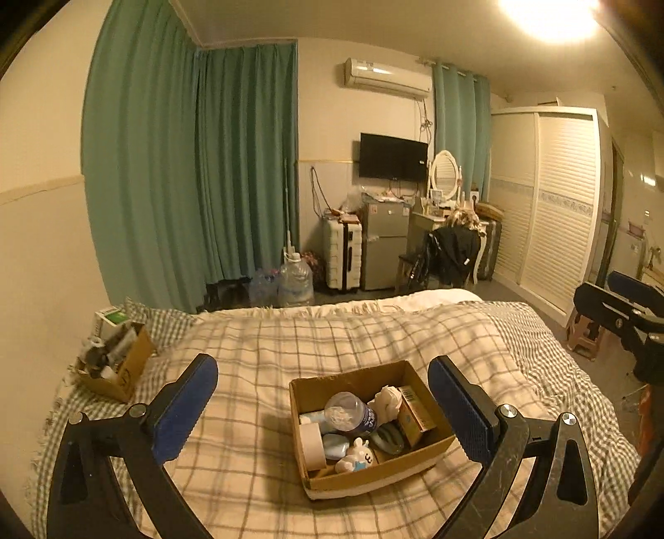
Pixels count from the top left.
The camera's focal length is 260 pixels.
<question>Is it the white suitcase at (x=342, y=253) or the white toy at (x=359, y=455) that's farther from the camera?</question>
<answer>the white suitcase</answer>
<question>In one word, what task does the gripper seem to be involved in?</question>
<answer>Tidying</answer>
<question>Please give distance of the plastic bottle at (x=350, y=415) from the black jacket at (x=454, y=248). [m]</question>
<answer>approx. 1.39 metres</answer>
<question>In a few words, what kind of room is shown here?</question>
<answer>A lived-in bedroom</answer>
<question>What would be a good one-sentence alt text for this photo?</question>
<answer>A two-jawed gripper reaches towards an open cardboard box of small items on a checked bedspread in a bedroom.</answer>
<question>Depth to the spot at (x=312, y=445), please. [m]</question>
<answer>approx. 0.31 metres</answer>
